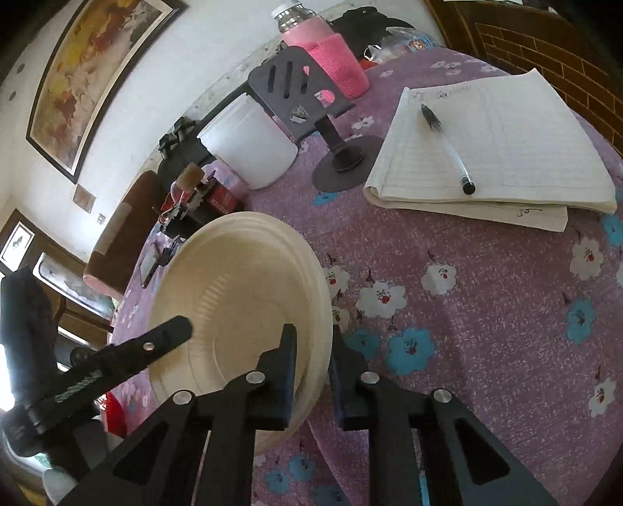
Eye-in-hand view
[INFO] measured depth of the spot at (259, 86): 0.155 m
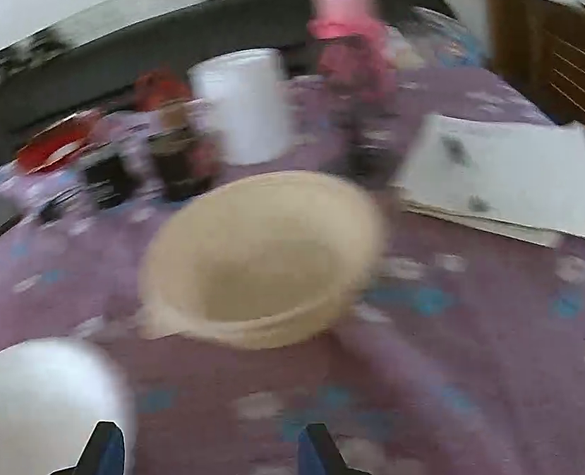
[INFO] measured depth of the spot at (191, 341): 0.264 m
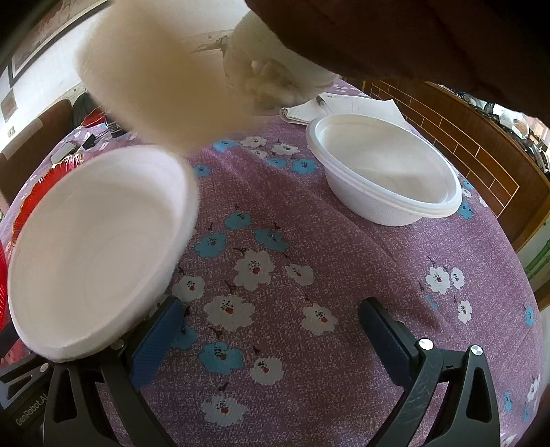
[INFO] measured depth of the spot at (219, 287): 0.118 m
